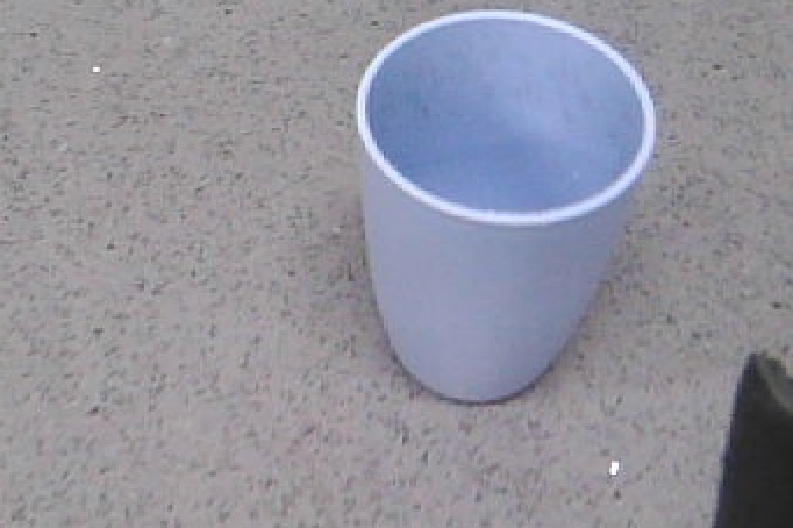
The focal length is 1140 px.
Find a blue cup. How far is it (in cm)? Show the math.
Position in the image: (503, 122)
Edges: (505, 12), (505, 396)
Size in the image = 396 - 12 = 384 px
True size: about 11.7 cm
Distance from the camera = focal length * true size / size in the image = 1140 * 11.7 / 384 = 34.7 cm
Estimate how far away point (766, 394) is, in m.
0.098
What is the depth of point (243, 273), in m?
0.395
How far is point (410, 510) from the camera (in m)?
0.336
